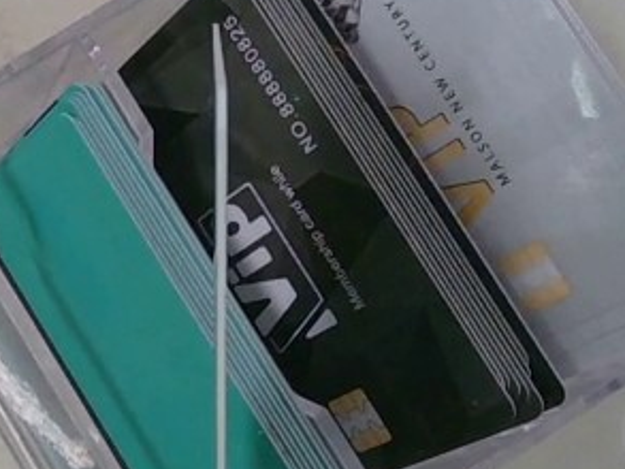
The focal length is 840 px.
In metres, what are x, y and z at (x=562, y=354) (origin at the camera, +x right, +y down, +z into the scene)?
(0.042, 0.021, 0.149)

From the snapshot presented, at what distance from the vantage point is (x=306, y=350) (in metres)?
0.154

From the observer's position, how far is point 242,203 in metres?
0.151

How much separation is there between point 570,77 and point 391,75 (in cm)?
3.0

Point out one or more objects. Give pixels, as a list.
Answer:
- edge-on credit card [220, 305]

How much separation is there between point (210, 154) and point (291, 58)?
0.023 meters

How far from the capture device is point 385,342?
14.6 centimetres

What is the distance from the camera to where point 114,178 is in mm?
141

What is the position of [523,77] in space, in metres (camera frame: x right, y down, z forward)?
(0.035, -0.026, 0.144)

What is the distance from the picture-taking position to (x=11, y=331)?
0.161 metres

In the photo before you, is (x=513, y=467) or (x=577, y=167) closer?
(x=577, y=167)

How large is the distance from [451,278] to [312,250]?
0.024 meters

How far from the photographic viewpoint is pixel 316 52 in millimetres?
143

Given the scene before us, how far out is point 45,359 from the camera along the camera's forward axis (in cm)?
15.2

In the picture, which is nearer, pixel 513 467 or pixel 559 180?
pixel 559 180

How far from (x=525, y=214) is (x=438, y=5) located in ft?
0.126

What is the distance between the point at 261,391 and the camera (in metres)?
0.141
